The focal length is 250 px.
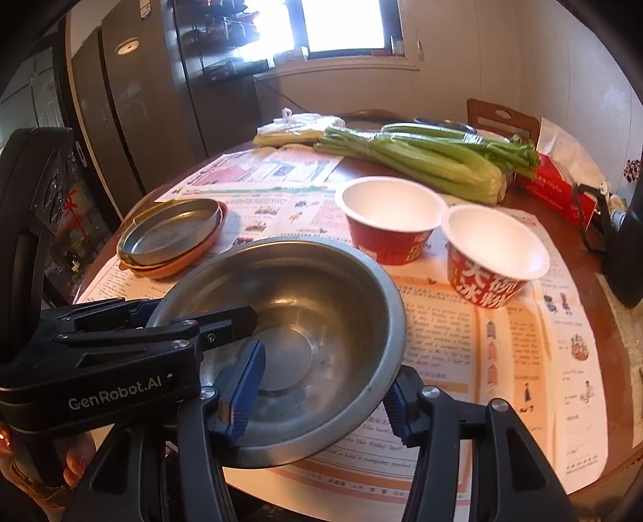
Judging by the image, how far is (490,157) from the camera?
30.0 centimetres

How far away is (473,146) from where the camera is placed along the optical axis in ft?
1.044

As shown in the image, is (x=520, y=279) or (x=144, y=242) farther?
(x=144, y=242)

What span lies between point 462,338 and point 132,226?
15.82 inches

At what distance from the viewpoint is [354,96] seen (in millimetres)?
1054

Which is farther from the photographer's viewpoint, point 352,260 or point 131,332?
point 352,260

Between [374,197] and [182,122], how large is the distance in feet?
3.006

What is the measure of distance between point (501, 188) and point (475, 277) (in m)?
0.214

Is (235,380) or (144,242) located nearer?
(235,380)

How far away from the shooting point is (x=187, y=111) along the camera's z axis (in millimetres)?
700

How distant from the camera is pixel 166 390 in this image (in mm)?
65

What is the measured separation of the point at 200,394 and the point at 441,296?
189 mm

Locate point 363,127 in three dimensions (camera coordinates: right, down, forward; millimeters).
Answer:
(245, -847, 1154)

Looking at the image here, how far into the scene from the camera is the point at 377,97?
1024mm

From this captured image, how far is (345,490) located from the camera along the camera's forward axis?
0.106 meters

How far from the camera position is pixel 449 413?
6.5 cm

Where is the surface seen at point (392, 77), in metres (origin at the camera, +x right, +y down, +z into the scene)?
(0.381, -1.060, 0.915)
